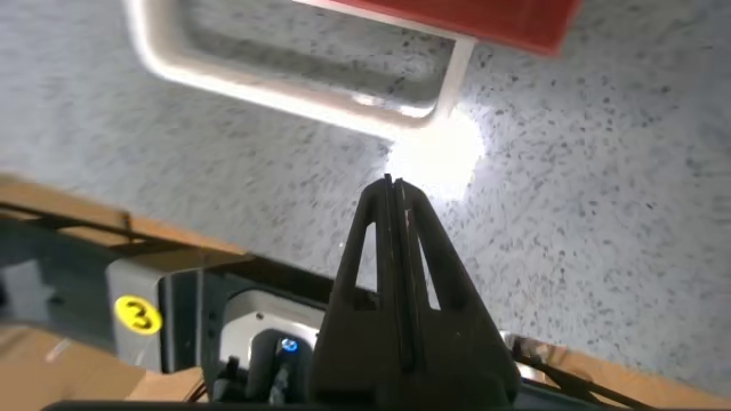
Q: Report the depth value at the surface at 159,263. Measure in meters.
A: That's 0.359 m.
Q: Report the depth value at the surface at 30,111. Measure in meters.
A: That's 0.250 m.
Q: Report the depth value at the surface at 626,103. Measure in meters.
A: That's 0.170 m.
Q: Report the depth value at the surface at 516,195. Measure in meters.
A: That's 0.205 m.
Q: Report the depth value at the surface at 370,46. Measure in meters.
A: That's 0.182 m.
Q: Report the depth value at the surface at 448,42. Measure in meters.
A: That's 0.174 m.
